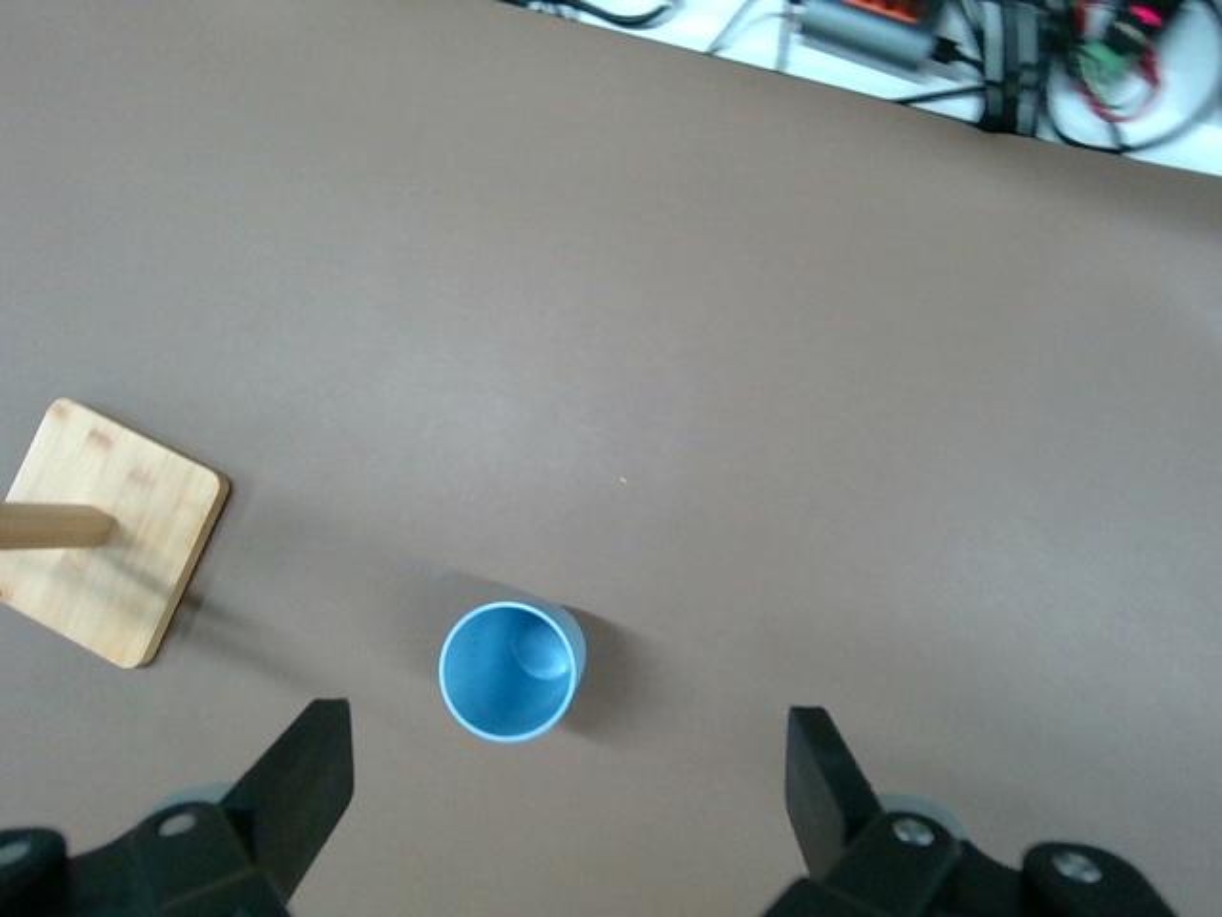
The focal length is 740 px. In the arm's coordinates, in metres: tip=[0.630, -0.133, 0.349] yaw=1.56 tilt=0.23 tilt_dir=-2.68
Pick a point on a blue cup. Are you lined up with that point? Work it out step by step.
Blue cup: pixel (508, 671)
Going straight down, the gripper lands at: (660, 616)
Gap right in the image ≈ -0.103 m
Gap up in the image ≈ -0.034 m
Image right, in the arm's axes = (cos(yaw), sin(yaw)) = (cos(1.56), sin(1.56)) = (0.011, 1.000)
Image up, in the arm's axes = (-sin(yaw), cos(yaw)) = (-1.000, 0.011)
Move = gap right × image right + gap up × image up = -0.103 × (0.011, 1.000) + (-0.034) × (-1.000, 0.011) = (0.033, -0.103) m
New position = tip + move = (0.630, -0.133) + (0.033, -0.103) = (0.663, -0.236) m
Length of the move = √(0.033² + (-0.103)²) = 0.108 m
Lined up (within 0.02 m)? 0.108 ≥ 0.02, so no
